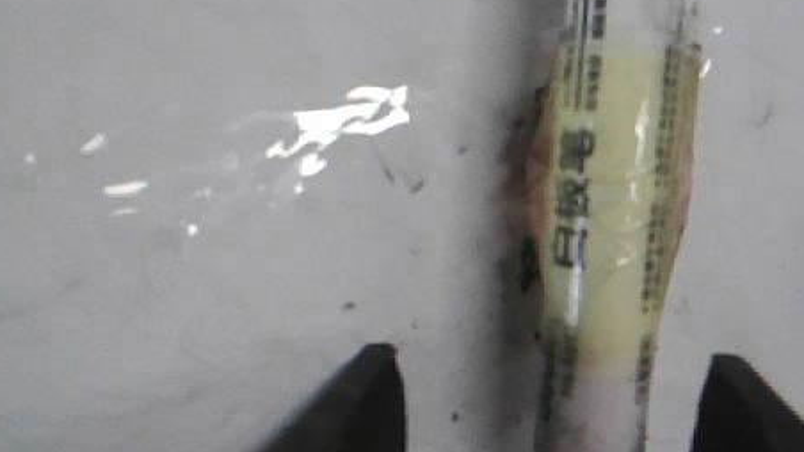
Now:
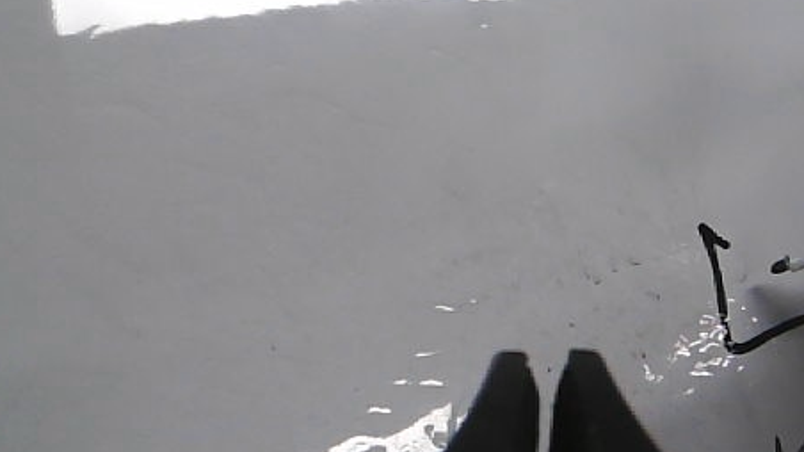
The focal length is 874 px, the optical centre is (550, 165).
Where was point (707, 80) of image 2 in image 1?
out of view
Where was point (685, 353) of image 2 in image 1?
hidden
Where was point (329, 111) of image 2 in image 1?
out of view
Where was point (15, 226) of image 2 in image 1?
out of view
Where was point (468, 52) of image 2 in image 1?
out of view
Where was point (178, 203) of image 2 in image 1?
out of view
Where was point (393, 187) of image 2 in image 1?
out of view
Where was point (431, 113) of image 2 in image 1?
out of view
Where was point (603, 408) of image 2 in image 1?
on the gripper
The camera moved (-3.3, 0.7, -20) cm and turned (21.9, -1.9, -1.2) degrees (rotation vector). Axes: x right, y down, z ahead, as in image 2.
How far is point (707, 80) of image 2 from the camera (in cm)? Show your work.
In image 1: out of view, so can't triangulate
Depth ≈ 36.7 cm
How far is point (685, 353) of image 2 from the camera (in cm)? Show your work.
In image 1: hidden, so can't triangulate
Depth ≈ 32.9 cm
